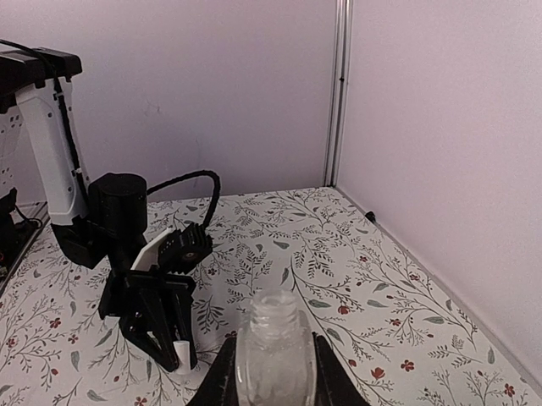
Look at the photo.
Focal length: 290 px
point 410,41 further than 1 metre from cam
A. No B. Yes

A

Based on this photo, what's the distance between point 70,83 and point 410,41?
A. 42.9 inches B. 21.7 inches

B

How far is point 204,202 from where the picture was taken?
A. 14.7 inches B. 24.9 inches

B

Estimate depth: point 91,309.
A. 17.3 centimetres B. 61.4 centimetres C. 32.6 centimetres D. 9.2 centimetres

C

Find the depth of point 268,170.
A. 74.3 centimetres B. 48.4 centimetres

A

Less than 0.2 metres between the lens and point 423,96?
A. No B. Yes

A

